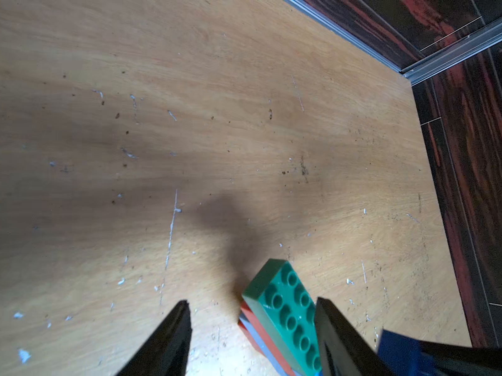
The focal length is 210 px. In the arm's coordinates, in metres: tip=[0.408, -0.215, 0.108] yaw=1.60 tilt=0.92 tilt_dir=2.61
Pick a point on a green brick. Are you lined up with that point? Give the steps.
Green brick: pixel (277, 296)
Spot straight below the gripper: (181, 284)
Error right in the picture ~ 0.038 m
Error up in the picture ~ -0.002 m
Picture right, in the arm's axes = (cos(yaw), sin(yaw)) = (cos(1.60), sin(1.60)) = (-0.029, 1.000)
Picture up, in the arm's axes = (-sin(yaw), cos(yaw)) = (-1.000, -0.029)
Move = error right * picture right + error up * picture up = 0.038 * (-0.029, 1.000) + (-0.002) * (-1.000, -0.029) = (0.001, 0.038) m
Goal = tip + move = (0.408, -0.215) + (0.001, 0.038) = (0.409, -0.177) m
Length of the move = sqrt(0.001**2 + 0.038**2) = 0.038 m
Lined up (within 0.02 m)? 0.038 >= 0.02, so no
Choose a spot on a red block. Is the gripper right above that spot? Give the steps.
Red block: pixel (253, 320)
Spot straight below the gripper: (181, 284)
Error right in the picture ~ 0.040 m
Error up in the picture ~ -0.021 m
Picture right, in the arm's axes = (cos(yaw), sin(yaw)) = (cos(1.60), sin(1.60)) = (-0.029, 1.000)
Picture up, in the arm's axes = (-sin(yaw), cos(yaw)) = (-1.000, -0.029)
Move = error right * picture right + error up * picture up = 0.040 * (-0.029, 1.000) + (-0.021) * (-1.000, -0.029) = (0.020, 0.041) m
Goal = tip + move = (0.408, -0.215) + (0.020, 0.041) = (0.428, -0.174) m
Length of the move = sqrt(0.020**2 + 0.041**2) = 0.046 m
Lined up (within 0.02 m)? 0.046 >= 0.02, so no
